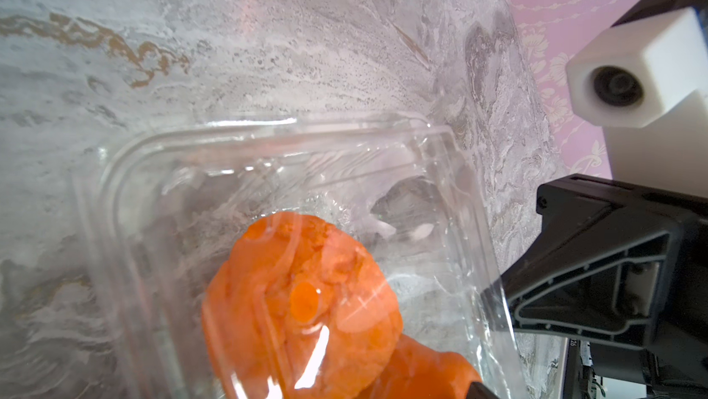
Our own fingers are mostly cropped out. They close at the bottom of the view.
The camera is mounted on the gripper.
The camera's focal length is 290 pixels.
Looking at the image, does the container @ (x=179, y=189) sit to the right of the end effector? No.
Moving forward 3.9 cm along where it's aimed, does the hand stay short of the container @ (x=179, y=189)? Yes.
